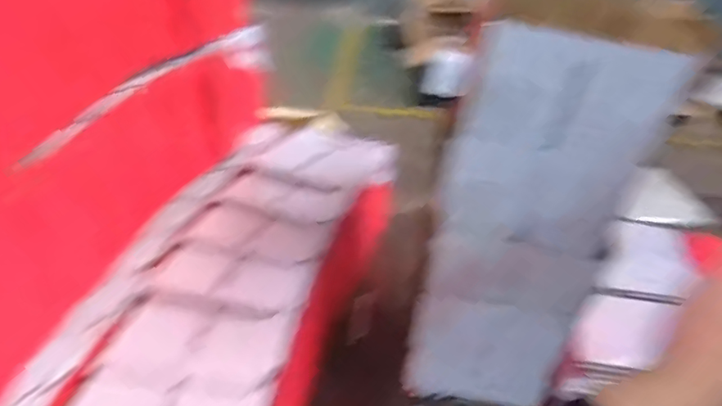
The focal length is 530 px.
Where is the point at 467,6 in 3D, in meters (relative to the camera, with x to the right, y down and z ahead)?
(0.520, -0.953, 2.566)

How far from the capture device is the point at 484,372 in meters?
0.658

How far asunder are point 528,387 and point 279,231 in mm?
372

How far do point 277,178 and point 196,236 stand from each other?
0.162m

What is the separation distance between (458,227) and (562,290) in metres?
0.134

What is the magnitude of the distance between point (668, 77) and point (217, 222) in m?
0.532

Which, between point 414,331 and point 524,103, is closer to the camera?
point 524,103

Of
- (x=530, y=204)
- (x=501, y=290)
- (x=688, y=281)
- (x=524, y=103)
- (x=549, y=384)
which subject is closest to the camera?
(x=524, y=103)

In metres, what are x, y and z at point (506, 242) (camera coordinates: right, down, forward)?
(0.149, 0.041, 0.538)

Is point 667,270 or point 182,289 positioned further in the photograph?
point 667,270

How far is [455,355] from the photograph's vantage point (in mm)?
653

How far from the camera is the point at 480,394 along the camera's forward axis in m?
0.681

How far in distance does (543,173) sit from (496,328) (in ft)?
0.704

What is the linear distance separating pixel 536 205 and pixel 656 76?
15.2 centimetres

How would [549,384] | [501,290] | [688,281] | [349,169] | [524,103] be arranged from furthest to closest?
[349,169], [688,281], [549,384], [501,290], [524,103]

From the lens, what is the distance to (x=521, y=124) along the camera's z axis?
0.468 metres

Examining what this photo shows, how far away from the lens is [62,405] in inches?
19.44

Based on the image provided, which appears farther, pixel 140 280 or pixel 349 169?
pixel 349 169

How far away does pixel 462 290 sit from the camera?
1.956 ft

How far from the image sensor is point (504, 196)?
513 millimetres

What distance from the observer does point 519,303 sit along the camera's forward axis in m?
0.584

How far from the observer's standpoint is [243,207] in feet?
2.357

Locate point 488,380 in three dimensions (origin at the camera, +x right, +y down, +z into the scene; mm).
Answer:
(162, 226, 665)
